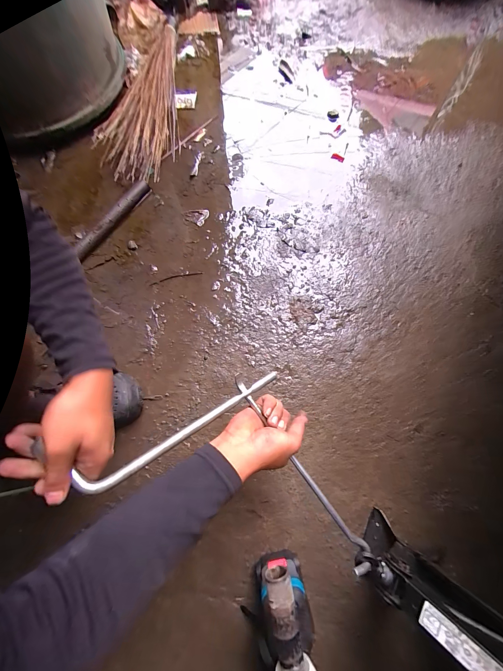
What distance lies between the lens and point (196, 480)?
10.49 inches

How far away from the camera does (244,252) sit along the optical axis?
628 mm

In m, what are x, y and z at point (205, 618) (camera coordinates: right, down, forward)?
(-0.079, 0.488, 0.424)

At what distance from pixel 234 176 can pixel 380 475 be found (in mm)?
819

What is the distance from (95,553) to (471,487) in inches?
24.53

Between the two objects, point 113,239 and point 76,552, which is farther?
point 113,239

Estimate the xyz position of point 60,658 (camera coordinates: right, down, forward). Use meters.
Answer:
(-0.136, 0.231, 0.175)

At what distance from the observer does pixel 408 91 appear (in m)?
0.85

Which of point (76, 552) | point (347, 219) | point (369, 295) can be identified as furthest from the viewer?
point (347, 219)

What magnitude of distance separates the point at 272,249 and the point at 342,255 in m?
0.18

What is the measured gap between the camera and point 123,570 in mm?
210

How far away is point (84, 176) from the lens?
2.408 ft

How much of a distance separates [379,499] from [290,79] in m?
1.20

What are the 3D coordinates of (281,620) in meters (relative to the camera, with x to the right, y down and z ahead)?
(0.031, 0.292, 0.252)

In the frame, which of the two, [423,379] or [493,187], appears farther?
[493,187]

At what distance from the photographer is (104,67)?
69.0cm

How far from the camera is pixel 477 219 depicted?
64.0 cm

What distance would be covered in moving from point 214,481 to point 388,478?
1.287ft

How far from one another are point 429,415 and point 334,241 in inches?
18.00

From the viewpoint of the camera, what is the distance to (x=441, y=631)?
25.9 centimetres

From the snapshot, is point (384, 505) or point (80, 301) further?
point (384, 505)

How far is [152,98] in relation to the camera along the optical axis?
25.80 inches

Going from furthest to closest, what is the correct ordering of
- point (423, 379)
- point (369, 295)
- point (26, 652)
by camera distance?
point (369, 295) → point (423, 379) → point (26, 652)
